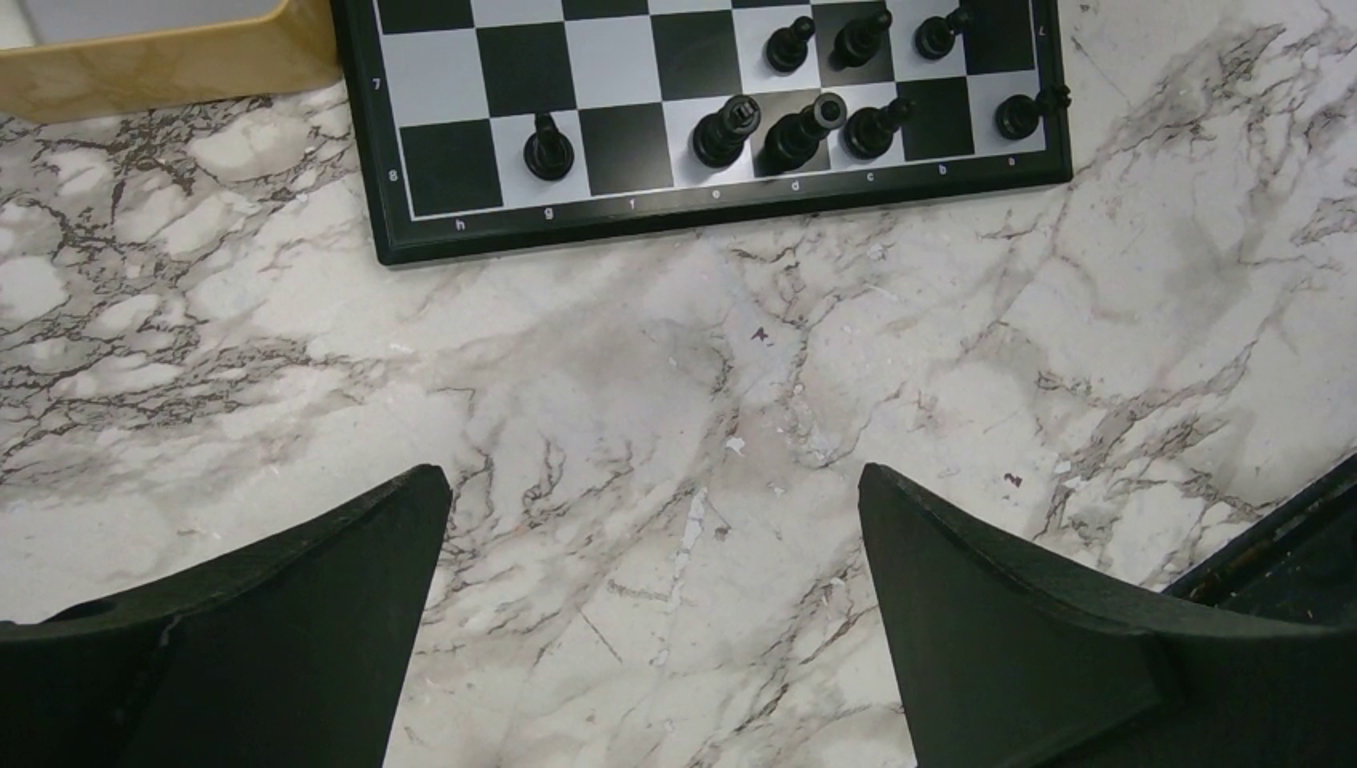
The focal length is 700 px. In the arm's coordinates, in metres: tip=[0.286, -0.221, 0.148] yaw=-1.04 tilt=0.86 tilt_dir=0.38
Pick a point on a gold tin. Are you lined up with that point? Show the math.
Gold tin: pixel (159, 66)
Where the gripper would land if it went straight down: (606, 432)
Offset right in the picture ≈ -0.141 m
Offset up in the picture ≈ 0.120 m
Picture right, in the arm's axes = (cos(yaw), sin(yaw)) = (cos(-1.04), sin(-1.04)) = (0.506, -0.862)
Picture up, in the arm's axes = (-sin(yaw), cos(yaw)) = (0.862, 0.506)
Move = offset right × picture right + offset up × picture up = -0.141 × (0.506, -0.862) + 0.120 × (0.862, 0.506) = (0.032, 0.182) m
Goal = tip + move = (0.286, -0.221) + (0.032, 0.182) = (0.318, -0.039) m
Length of the move = √(0.032² + 0.182²) = 0.185 m
Lined up (within 0.02 m)? 0.185 ≥ 0.02, so no
